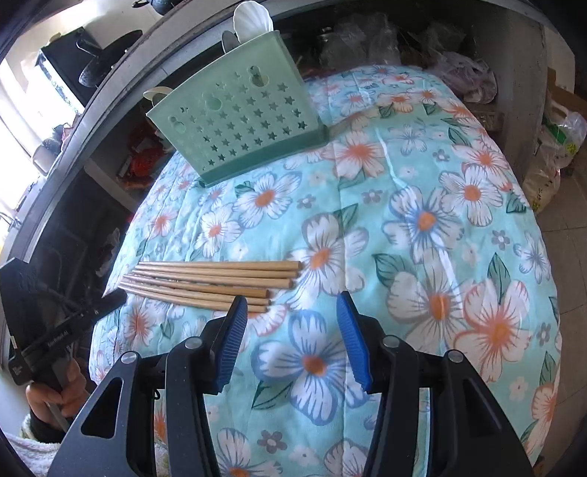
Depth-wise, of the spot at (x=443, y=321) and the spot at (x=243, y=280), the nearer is the spot at (x=443, y=321).
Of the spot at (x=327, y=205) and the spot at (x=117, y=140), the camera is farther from the spot at (x=117, y=140).
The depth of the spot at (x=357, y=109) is 252 mm.
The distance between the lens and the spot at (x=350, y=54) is 415 mm.
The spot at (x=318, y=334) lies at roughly 133 mm from the camera.
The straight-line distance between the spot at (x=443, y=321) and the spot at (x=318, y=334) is 81 mm.
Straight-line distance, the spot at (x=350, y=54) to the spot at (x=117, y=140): 947 mm.
